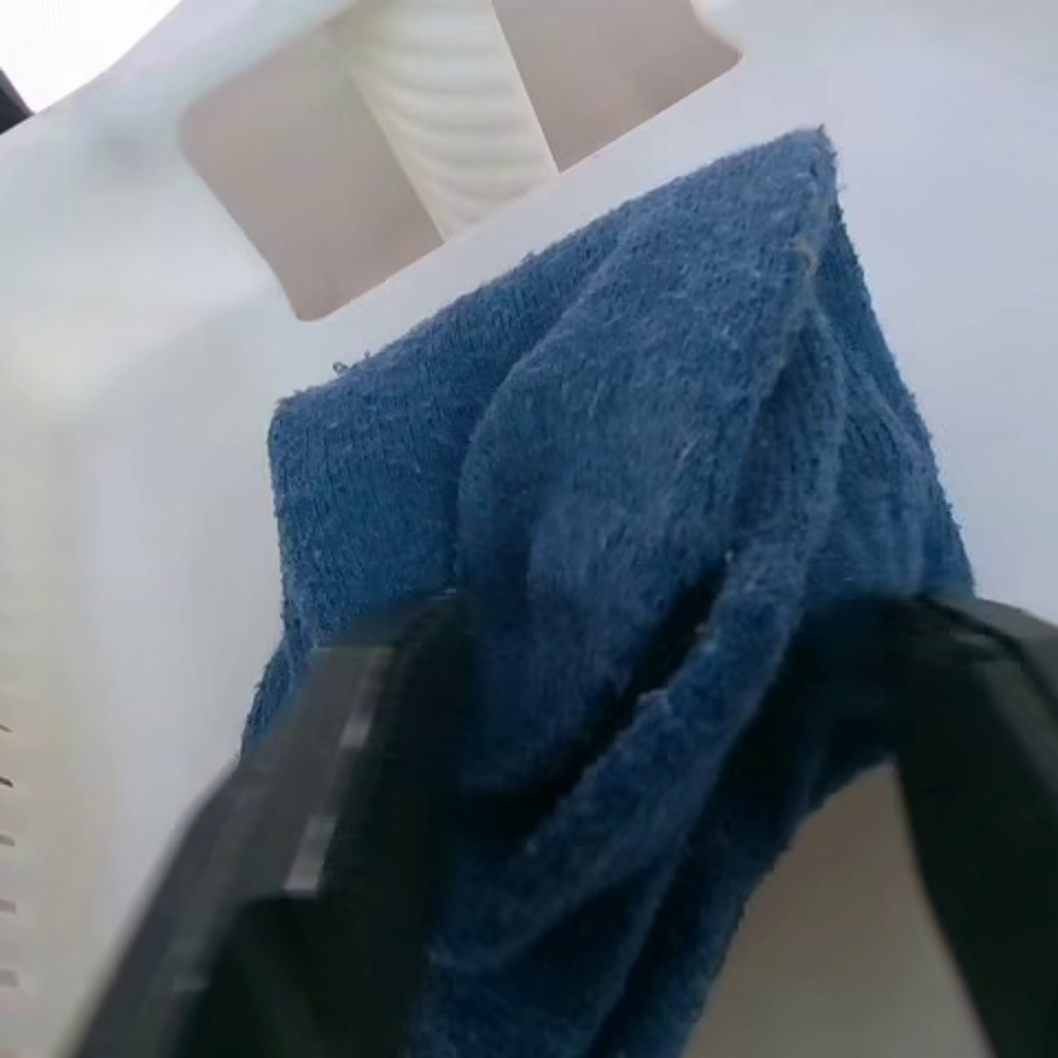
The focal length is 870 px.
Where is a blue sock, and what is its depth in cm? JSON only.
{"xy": [620, 488], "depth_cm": 8.4}
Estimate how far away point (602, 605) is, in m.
0.08
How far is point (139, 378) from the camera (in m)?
0.18
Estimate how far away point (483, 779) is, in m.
0.09
